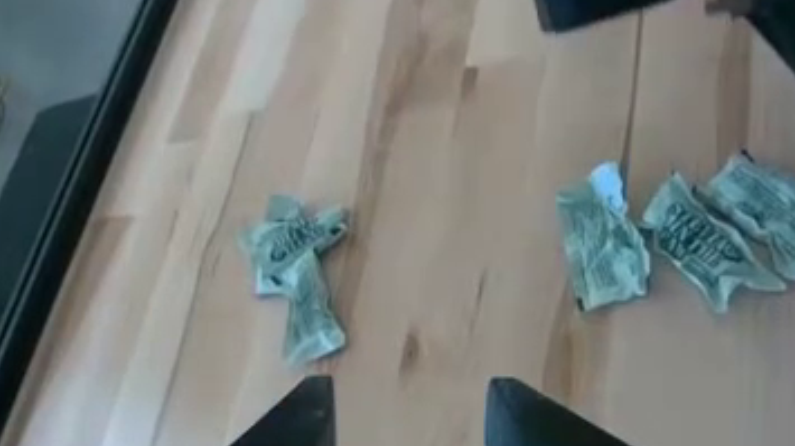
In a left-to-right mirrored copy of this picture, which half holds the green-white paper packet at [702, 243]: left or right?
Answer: left
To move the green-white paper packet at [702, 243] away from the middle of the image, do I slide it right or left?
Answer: right
